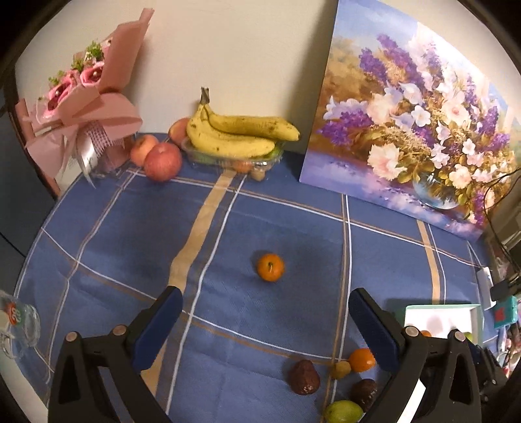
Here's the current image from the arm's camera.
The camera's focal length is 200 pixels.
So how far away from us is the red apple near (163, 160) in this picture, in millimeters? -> ~308 mm
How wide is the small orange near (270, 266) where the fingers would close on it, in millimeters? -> ~35 mm
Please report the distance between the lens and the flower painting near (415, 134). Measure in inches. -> ~9.8 in
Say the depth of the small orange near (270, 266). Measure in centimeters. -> ~24.6 cm
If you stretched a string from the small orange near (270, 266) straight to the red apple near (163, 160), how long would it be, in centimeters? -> ~25.8 cm
